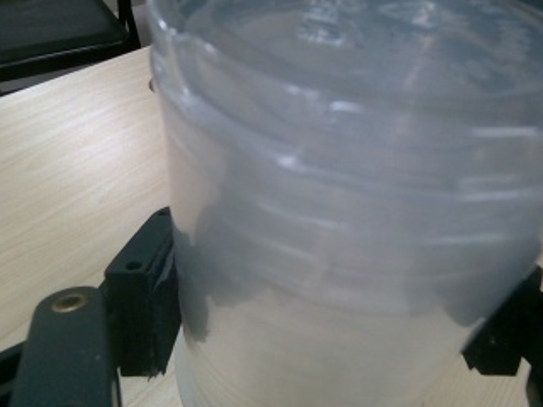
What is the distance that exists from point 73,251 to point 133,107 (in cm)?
16.0

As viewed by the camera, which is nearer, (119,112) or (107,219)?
(107,219)

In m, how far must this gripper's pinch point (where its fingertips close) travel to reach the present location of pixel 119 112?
0.278

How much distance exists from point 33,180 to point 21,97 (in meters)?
0.121

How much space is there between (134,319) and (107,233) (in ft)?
0.639

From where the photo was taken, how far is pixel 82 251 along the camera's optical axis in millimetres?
233

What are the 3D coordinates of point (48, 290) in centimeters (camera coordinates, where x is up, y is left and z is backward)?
(-5.1, 13.1, -21.4)

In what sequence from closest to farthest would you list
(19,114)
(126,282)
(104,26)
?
(126,282) → (19,114) → (104,26)

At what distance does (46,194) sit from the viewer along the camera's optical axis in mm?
263

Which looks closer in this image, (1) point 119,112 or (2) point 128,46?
(1) point 119,112

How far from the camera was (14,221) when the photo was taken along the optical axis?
245mm

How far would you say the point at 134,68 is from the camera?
386 millimetres

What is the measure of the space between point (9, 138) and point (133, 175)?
11.7cm

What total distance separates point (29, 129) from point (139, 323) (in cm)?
31.2

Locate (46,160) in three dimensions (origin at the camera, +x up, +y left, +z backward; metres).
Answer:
(0.034, 0.177, -0.286)

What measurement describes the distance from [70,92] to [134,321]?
352 mm

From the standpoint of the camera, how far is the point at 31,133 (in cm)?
30.6

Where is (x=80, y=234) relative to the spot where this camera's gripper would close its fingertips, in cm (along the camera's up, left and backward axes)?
(-1.3, 13.5, -12.8)

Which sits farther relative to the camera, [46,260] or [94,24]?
[94,24]

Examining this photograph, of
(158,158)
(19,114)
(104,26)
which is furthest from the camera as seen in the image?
(104,26)

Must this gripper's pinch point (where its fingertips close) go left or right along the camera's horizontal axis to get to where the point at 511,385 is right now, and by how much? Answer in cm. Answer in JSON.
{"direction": "right", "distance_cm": 12.0}

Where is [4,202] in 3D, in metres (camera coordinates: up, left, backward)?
(0.001, 0.187, -0.255)

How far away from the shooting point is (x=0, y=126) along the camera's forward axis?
1.014ft

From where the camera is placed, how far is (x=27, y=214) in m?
0.249

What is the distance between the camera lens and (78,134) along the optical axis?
0.308m

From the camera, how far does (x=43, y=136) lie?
304mm

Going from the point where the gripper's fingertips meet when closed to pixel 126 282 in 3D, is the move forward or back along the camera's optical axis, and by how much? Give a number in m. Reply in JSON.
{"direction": "back", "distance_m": 0.047}
